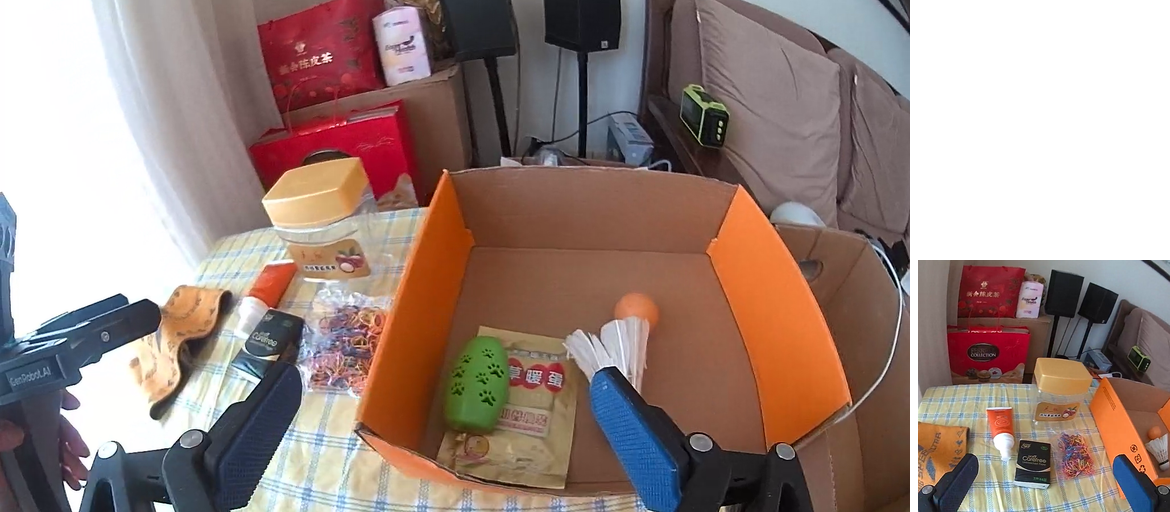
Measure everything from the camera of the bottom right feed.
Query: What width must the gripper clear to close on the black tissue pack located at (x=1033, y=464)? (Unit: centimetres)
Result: Looks like 5.2cm.
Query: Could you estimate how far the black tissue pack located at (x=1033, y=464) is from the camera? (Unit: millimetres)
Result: 231mm, roughly.
